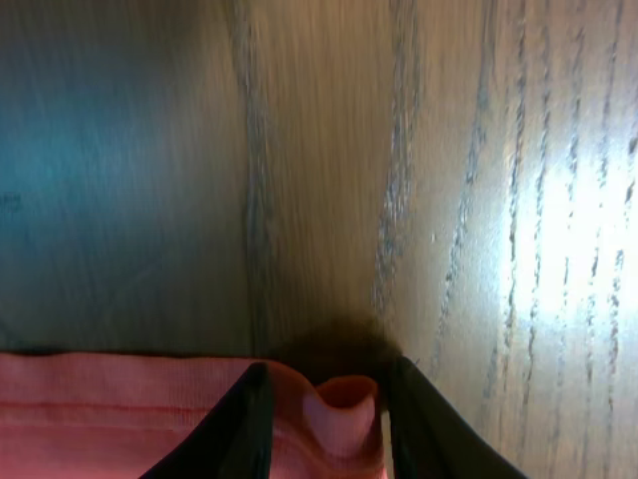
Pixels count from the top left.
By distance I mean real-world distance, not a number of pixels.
Prompt: how far is it the point at column 253, row 383 to the point at column 106, row 325
Response: 4.0 cm

Prompt: how far is it the point at column 124, row 349 to the point at column 1, row 233
Response: 3.6 cm

Prompt: how far is it the point at column 206, row 148 to the point at column 17, row 403
Response: 7.5 cm

Prompt: Camera-to-point at column 448, row 374 range?
Response: 9.5 cm

